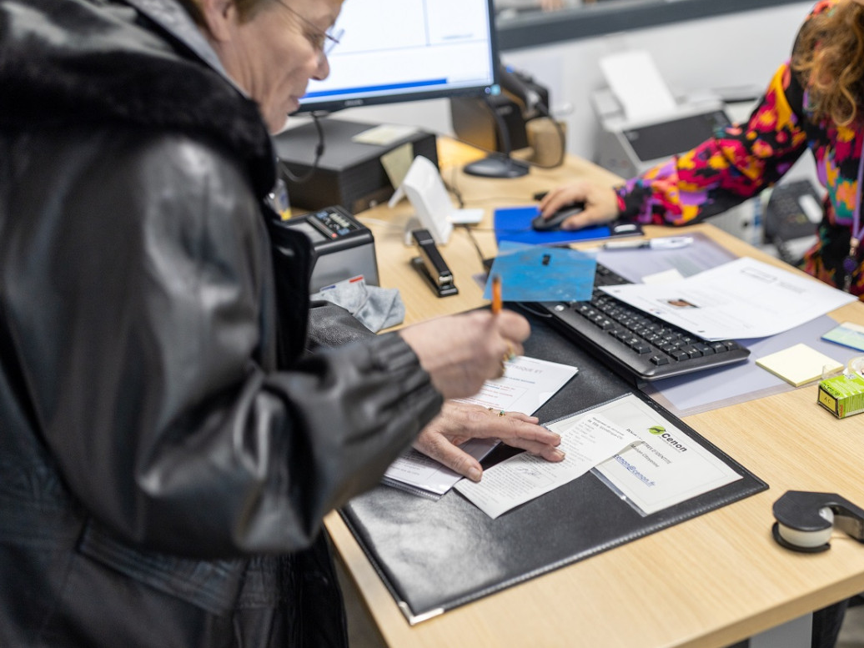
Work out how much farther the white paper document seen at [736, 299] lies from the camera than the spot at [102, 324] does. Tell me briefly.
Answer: Something like 0.60 m.
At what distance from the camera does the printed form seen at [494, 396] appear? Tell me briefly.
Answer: That's 1.35 m.
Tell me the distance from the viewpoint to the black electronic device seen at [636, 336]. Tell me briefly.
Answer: Looks like 1.41 m.
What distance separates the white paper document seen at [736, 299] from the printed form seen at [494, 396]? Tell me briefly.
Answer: roughly 0.36 m
